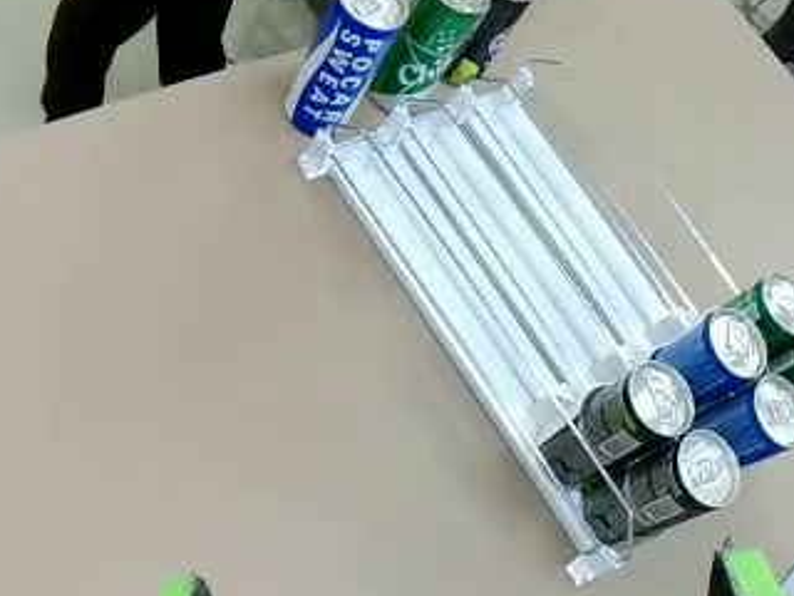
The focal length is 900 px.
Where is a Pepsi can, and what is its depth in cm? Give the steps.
Position in the image: (720, 358)
Edges: (693, 328), (740, 389)
Size in pixels = √((740 - 693)² + (389 - 328)²) = 77 px
Actual size ≈ 5.2 cm
Distance from the camera = focal length × actual size / size in pixels = 900 × 5.2 / 77 = 60.8 cm
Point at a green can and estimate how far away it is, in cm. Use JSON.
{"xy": [775, 304], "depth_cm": 61.3}
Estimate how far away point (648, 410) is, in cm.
54.7
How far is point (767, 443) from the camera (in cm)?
56.6
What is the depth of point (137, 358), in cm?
56.4
